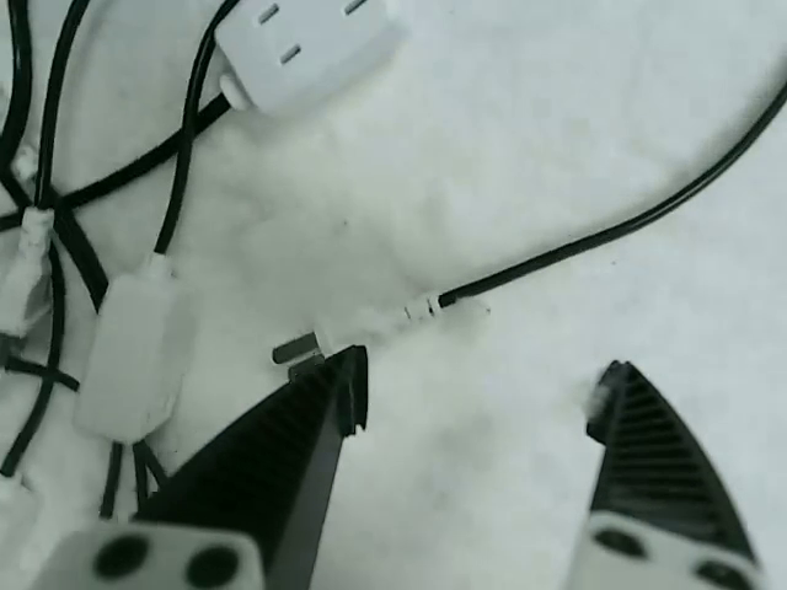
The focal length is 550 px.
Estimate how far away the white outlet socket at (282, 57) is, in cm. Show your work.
Physical span ~ 4.3 cm
Edge pixels: (226, 57), (381, 57)
Span in pixels = 381 - 226 = 155 px
Distance = focal length * physical span / span in pixels = 550 * 4.3 / 155 = 15.3 cm
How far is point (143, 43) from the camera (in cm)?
17.6
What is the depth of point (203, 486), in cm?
8.8
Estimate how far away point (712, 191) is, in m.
0.157
